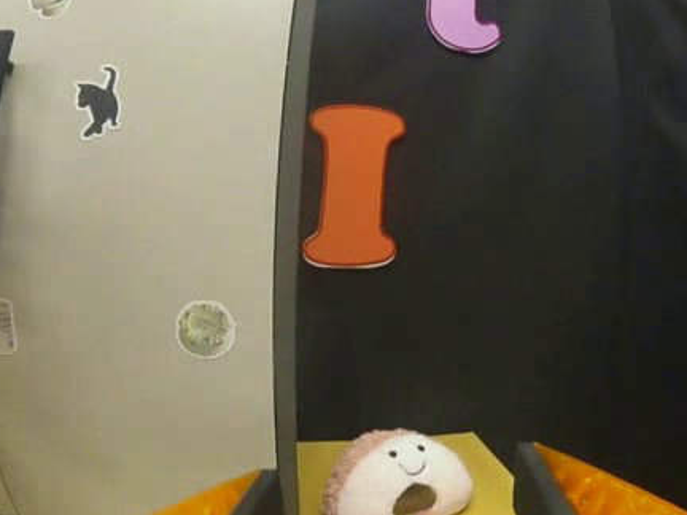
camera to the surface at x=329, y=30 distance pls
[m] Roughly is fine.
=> 0.84 meters.
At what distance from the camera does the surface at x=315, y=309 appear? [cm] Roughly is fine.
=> 87 centimeters.
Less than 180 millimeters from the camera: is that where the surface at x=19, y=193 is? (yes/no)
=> No.
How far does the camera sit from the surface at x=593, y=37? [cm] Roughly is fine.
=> 89 centimeters.
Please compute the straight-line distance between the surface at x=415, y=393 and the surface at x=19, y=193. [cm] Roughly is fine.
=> 77 centimeters.
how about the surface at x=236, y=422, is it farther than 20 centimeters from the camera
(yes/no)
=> Yes.
